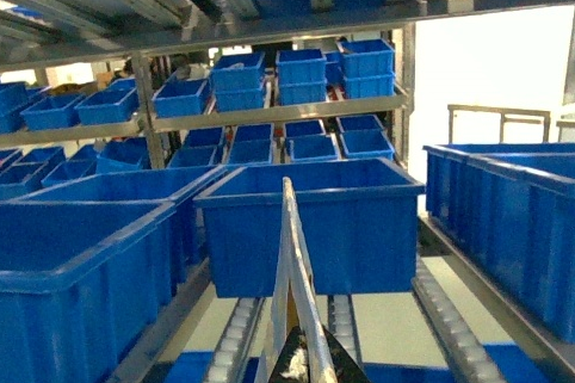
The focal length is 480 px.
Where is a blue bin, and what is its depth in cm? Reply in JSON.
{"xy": [378, 243], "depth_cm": 73.8}
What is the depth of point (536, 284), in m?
0.552
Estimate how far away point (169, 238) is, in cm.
69.3
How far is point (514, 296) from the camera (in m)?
0.630
